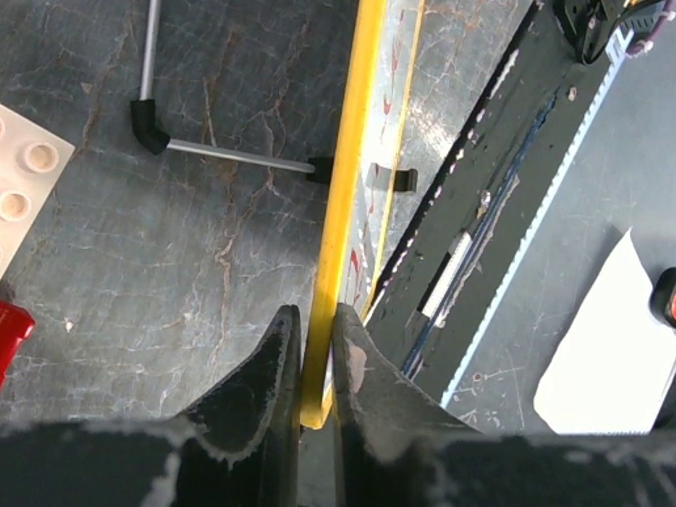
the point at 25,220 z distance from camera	0.165 metres.
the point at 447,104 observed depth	0.384 metres.
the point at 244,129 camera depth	0.290 metres.
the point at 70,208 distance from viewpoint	0.244 metres.
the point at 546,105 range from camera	0.456 metres.
